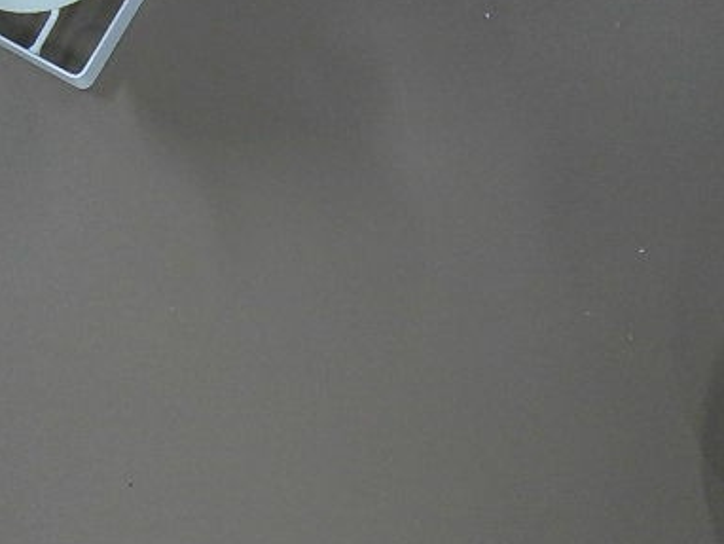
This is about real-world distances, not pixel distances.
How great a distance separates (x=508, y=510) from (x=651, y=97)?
0.20 metres

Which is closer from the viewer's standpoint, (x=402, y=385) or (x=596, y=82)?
(x=402, y=385)

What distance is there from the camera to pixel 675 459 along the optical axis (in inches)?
15.44

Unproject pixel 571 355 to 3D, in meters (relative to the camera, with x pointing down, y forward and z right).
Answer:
(0.037, 0.397, 0.093)

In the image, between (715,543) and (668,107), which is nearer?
(715,543)

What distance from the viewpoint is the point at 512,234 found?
1.324 ft

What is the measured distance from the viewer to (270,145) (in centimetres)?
40.3

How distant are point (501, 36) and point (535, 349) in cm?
14.4

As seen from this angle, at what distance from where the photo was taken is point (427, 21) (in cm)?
41.7

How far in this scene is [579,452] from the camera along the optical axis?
0.39 m

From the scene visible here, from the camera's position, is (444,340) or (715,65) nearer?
(444,340)

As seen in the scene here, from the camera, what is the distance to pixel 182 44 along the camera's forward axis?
0.41 meters

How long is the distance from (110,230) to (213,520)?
13.7 cm

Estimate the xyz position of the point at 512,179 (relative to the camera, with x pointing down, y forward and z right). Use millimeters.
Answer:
(-42, 408, 68)

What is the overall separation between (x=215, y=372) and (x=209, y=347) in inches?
0.44

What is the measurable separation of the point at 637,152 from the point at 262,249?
175mm

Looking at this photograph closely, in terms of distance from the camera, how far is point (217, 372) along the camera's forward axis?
0.39m

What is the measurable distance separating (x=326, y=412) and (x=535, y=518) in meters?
0.10

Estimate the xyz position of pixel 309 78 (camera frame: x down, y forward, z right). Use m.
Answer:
(-0.088, 0.409, -0.024)

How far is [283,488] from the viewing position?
380 millimetres

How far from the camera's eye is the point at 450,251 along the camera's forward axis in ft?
1.31
